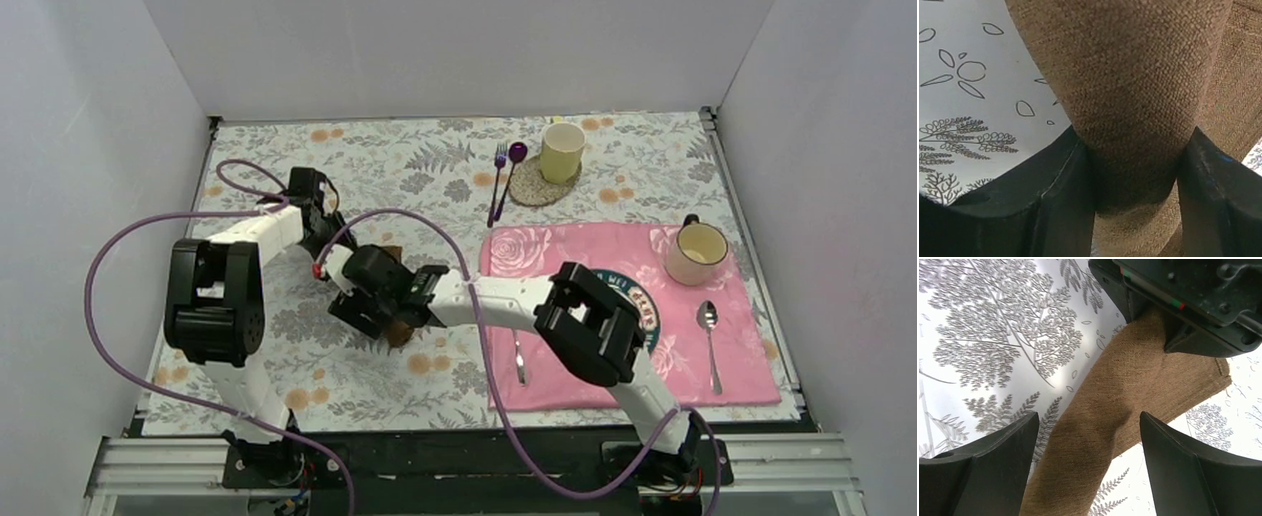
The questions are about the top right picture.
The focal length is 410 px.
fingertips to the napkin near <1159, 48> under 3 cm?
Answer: No
